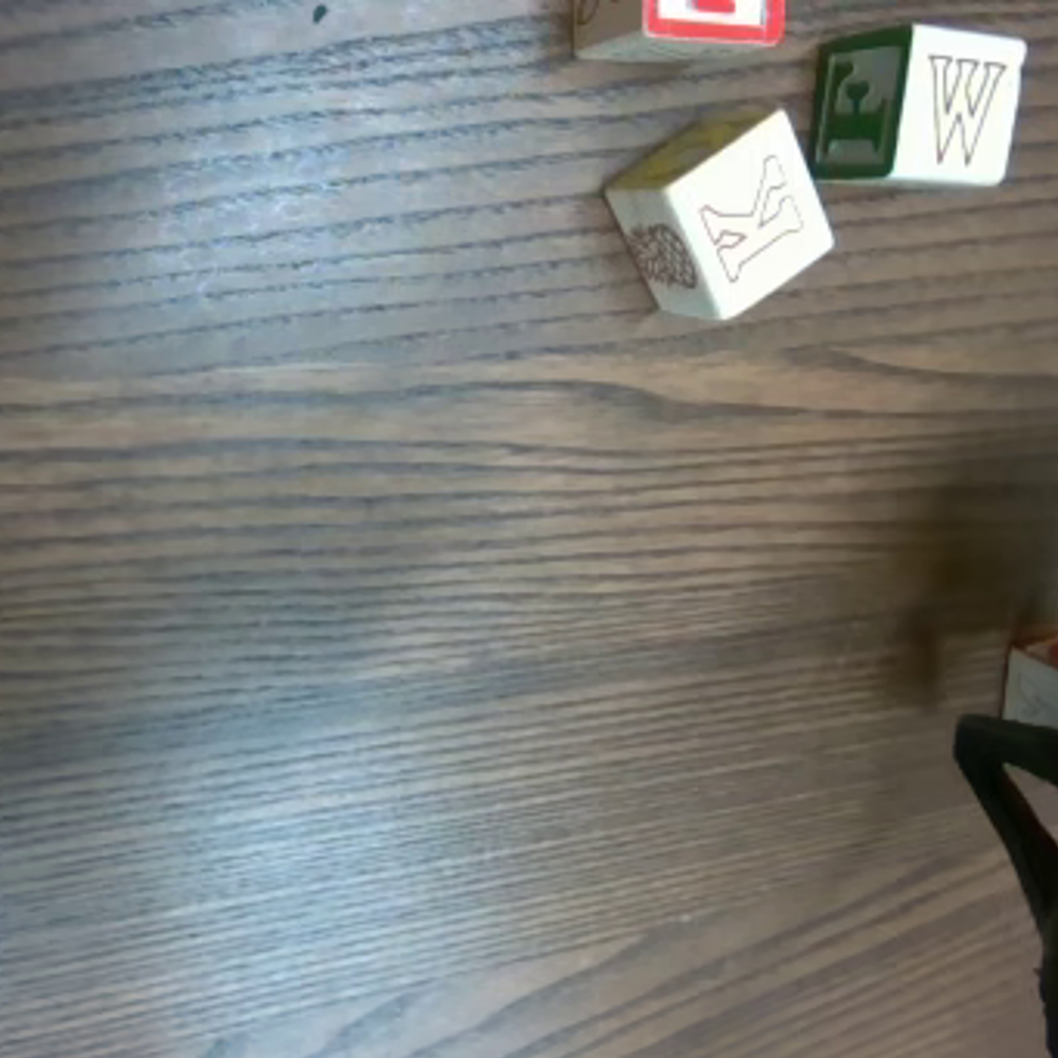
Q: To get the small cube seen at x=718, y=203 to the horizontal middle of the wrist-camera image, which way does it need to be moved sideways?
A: left
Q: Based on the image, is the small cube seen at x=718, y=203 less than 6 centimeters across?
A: Yes
